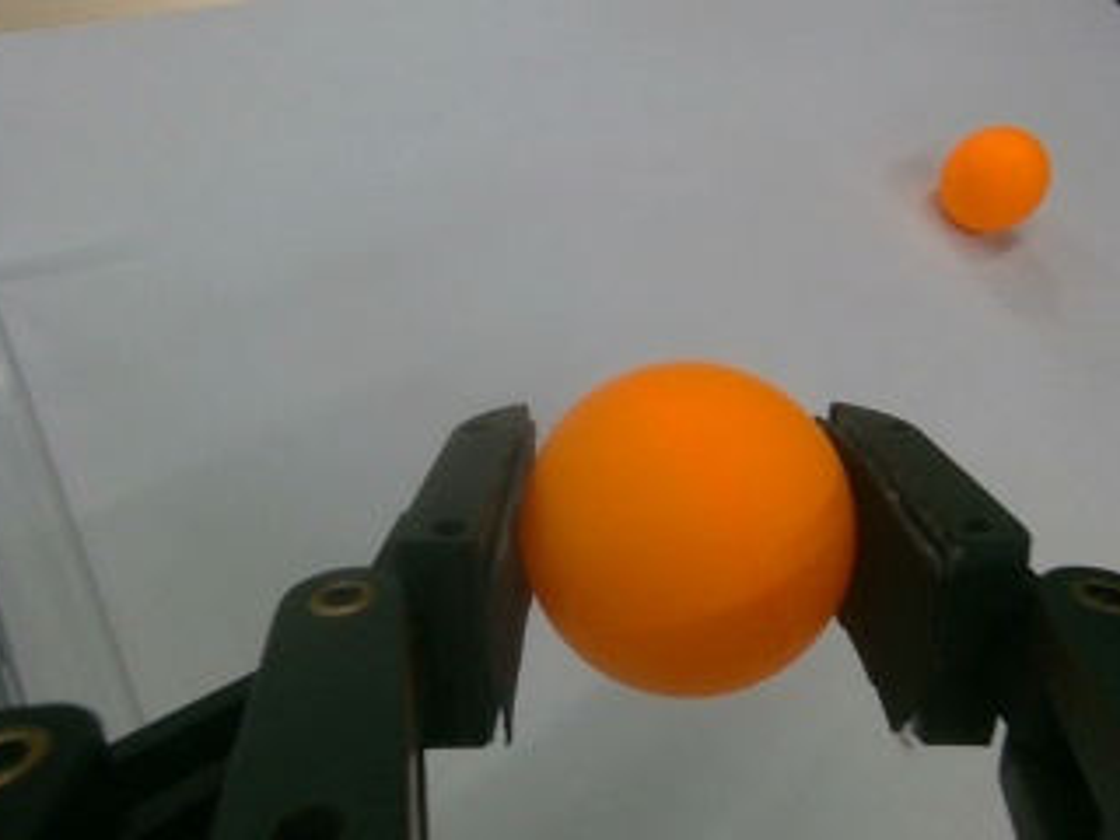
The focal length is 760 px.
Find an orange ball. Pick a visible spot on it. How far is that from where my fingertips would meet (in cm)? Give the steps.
Where the fingertips would meet: pixel (670, 470), depth ≈ 11.4 cm
Orange ball: pixel (995, 176), depth ≈ 28.6 cm
Forward = object depth − fingertip depth = 28.6 − 11.4 = 17.2 cm
Right of the fingertips ≈ 13.8 cm
Down from the fingertips ≈ -10.0 cm
Total distance = √(forward² + right² + down²) = √(17.2² + 13.8² + (-10.0)²) = 24.2 cm
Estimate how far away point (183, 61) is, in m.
0.265
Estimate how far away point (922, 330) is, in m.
0.275
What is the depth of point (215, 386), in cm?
20.5
